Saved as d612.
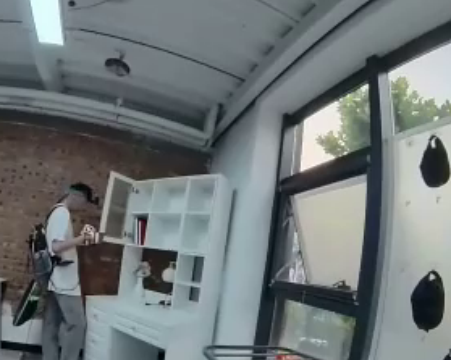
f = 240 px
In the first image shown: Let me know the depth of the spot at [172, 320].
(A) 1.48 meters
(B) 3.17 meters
A
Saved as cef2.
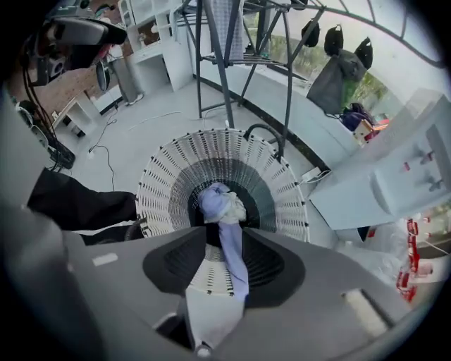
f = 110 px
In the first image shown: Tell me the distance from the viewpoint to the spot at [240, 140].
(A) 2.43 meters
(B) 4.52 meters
A
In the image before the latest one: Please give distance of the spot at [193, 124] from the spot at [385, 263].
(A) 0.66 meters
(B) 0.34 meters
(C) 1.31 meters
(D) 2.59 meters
D
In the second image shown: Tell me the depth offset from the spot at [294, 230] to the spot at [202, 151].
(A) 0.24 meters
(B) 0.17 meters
B
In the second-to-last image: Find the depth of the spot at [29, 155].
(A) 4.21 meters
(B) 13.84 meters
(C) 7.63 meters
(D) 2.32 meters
D
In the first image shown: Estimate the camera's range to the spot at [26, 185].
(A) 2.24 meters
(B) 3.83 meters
A
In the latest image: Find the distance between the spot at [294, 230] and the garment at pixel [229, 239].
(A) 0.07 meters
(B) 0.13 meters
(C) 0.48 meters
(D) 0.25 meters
D
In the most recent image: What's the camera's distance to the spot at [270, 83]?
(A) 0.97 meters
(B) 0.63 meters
B
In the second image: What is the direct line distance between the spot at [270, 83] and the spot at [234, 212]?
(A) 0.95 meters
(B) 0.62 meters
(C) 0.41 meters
A
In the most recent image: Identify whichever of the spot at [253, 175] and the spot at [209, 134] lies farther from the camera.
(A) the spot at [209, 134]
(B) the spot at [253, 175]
B
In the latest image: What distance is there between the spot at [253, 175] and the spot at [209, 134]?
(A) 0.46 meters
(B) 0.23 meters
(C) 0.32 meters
B
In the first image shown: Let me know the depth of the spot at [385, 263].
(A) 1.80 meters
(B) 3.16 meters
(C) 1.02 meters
C
